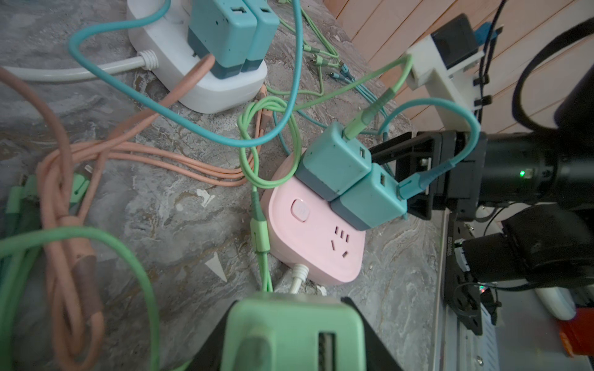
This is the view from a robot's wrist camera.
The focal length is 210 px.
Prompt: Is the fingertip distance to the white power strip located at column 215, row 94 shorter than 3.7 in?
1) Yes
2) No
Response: 2

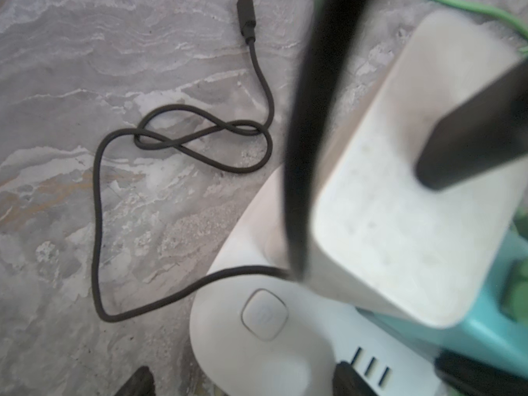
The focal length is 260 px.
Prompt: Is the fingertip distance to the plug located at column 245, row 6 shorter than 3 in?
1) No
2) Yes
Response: 1

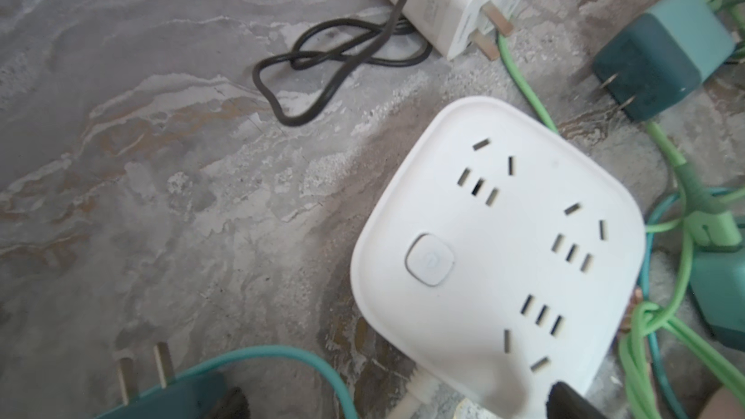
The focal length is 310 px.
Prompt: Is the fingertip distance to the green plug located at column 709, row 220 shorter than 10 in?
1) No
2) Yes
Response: 2

